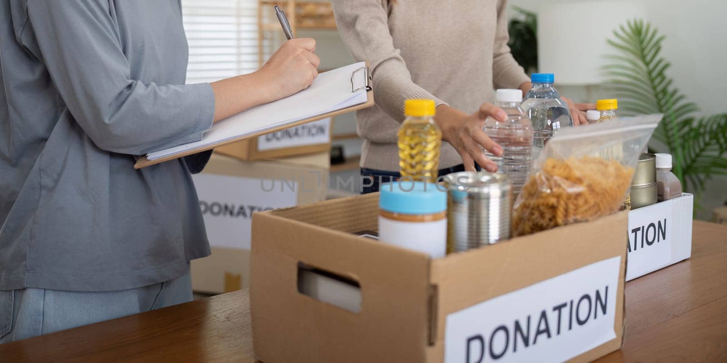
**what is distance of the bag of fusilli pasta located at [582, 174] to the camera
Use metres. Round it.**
1.2

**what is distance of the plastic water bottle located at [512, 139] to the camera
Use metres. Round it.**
1.4

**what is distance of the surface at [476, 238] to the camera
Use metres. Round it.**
1.2

